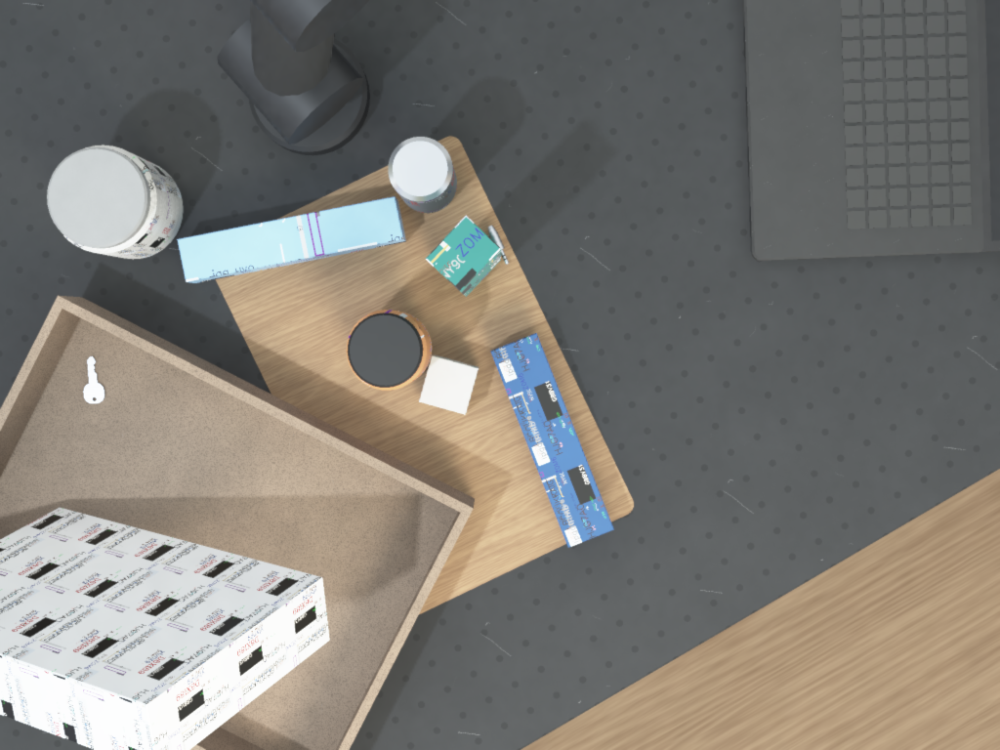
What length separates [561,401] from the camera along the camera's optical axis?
1.34m

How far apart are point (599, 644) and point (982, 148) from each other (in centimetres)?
56.3

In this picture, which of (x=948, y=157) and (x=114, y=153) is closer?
(x=114, y=153)

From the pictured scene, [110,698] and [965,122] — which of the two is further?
[965,122]

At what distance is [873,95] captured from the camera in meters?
1.36

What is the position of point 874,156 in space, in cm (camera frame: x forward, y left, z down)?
(136.1, -33.5, -19.5)

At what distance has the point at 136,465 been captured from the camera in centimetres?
137.9

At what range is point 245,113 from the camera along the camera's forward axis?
137.3 centimetres

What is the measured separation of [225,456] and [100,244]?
237 mm

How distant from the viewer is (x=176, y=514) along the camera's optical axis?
138.1 cm

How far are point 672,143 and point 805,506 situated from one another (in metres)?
0.35

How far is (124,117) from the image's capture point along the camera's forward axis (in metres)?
1.37

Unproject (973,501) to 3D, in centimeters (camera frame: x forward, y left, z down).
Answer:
(201.0, -62.5, 16.7)

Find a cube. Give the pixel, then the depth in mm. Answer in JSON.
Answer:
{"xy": [448, 384], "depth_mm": 1337}

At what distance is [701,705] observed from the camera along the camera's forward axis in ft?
6.62

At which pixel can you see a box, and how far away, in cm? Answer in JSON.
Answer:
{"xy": [552, 439], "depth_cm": 134.3}

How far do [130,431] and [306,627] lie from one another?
293 millimetres

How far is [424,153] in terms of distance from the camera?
1240mm
